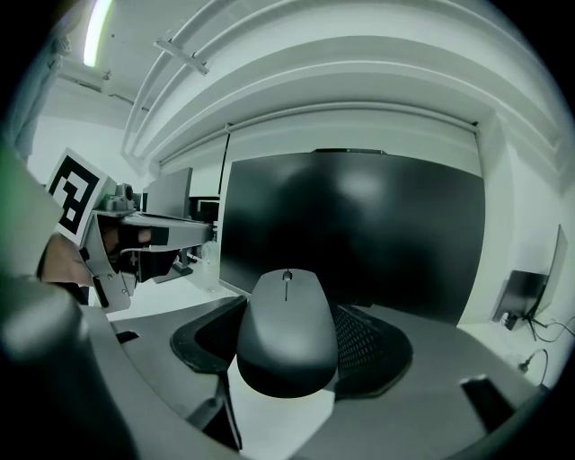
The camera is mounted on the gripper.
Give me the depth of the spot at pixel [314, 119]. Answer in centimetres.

63.0

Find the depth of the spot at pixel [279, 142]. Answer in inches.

28.4

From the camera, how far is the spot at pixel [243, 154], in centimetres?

82.6

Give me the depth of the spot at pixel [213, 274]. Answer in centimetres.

42.2

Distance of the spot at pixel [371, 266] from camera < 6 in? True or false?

false

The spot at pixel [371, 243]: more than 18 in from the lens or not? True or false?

false

